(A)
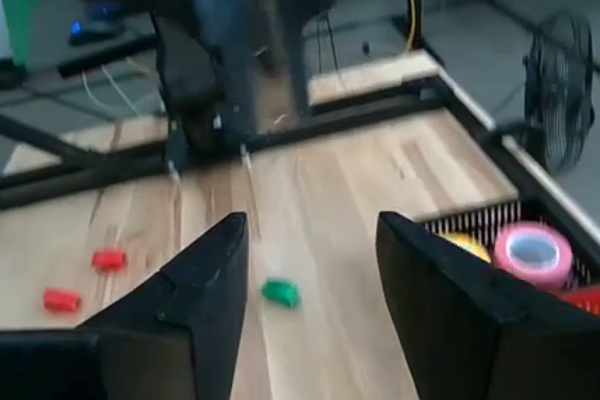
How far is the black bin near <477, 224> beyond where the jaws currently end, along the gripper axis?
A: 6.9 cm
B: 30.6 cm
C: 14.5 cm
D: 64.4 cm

B

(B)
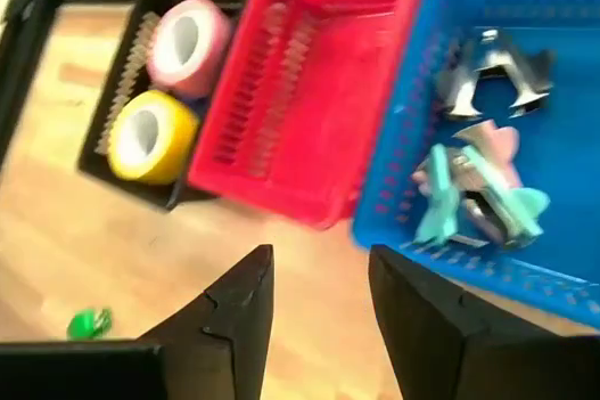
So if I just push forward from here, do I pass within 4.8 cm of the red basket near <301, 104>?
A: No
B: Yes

B

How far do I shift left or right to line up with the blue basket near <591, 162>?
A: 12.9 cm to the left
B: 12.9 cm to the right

B

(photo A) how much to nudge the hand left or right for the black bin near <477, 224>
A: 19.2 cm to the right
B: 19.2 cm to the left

A

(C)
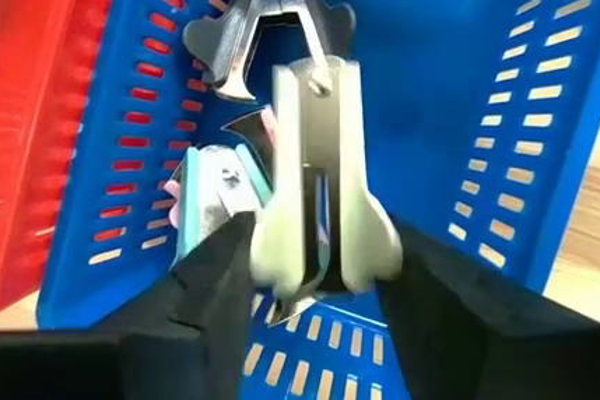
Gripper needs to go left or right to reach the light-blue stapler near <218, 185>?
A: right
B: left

B

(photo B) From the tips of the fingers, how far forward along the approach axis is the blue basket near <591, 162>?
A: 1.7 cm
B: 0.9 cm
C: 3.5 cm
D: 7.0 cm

D

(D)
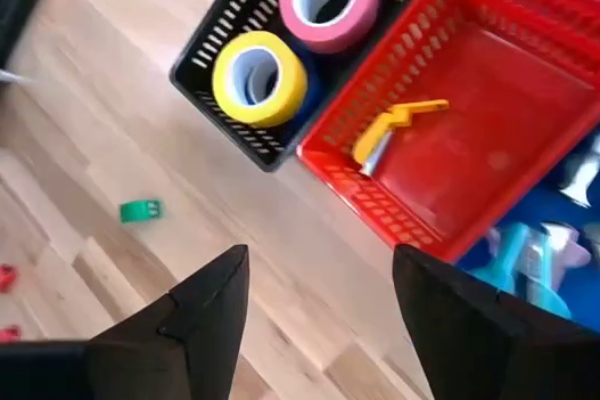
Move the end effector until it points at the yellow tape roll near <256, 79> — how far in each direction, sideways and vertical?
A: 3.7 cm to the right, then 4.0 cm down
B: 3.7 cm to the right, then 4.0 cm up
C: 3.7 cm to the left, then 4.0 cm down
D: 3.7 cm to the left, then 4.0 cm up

D

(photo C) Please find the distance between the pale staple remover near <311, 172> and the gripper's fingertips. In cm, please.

1.6 cm

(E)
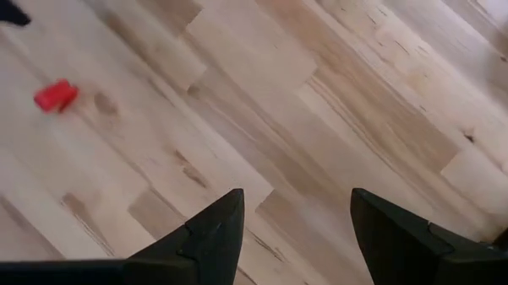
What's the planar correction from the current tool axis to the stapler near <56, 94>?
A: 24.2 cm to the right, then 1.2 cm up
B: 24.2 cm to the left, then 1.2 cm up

B

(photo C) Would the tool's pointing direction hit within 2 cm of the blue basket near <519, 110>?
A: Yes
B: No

B

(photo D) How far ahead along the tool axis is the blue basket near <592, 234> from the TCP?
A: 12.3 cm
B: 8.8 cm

B

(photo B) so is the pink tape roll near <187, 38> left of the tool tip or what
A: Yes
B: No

A

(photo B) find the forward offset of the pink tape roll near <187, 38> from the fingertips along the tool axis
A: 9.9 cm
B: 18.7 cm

B

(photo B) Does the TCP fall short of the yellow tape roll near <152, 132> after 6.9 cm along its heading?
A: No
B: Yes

B

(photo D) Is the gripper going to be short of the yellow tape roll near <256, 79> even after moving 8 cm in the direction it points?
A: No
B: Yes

B

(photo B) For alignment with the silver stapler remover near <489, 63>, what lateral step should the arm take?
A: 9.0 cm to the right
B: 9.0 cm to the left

A

